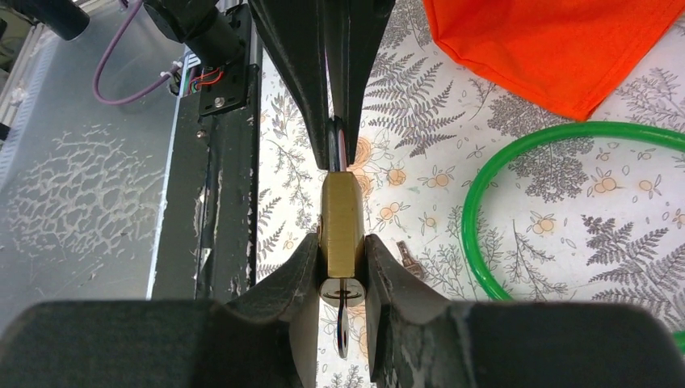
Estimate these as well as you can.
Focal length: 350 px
Estimate how far the point at column 371, row 30 lies from the keyhole @ column 342, row 291 in the physical scene.
A: 28 millimeters B: 15 millimeters C: 90 millimeters D: 50 millimeters
Answer: C
distance camera the keyhole @ column 342, row 291
A: 117 millimeters B: 57 millimeters
Answer: A
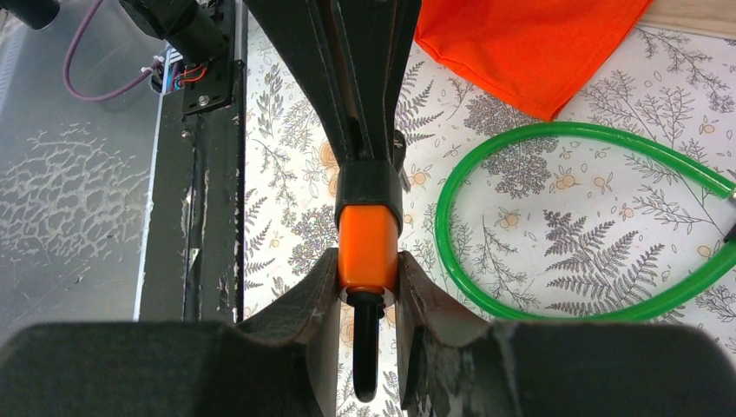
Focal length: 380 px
Estimate how far the point at column 423, row 168 lies from the orange lock @ column 365, row 238 in the physical scene.
A: 1010 millimeters B: 521 millimeters C: 268 millimeters D: 138 millimeters
Answer: C
distance camera the point at column 248, row 95
A: 478 millimeters B: 106 millimeters C: 225 millimeters
Answer: A
